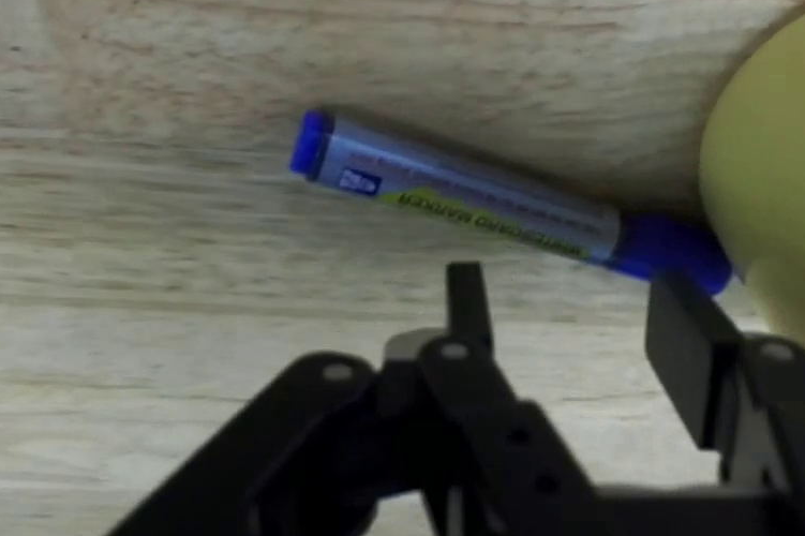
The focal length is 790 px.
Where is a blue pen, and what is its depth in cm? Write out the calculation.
Pixel: (352, 158)
Edge pixels: (505, 235), (523, 177)
Span in pixels = √((523 - 505)² + (235 - 177)²) = 61 px
Real span ≈ 1.6 cm
Depth = focal length · real span / span in pixels = 790 · 1.6 / 61 = 20.7 cm
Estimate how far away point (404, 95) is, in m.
0.204
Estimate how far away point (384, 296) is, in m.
0.243
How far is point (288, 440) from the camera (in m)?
0.103
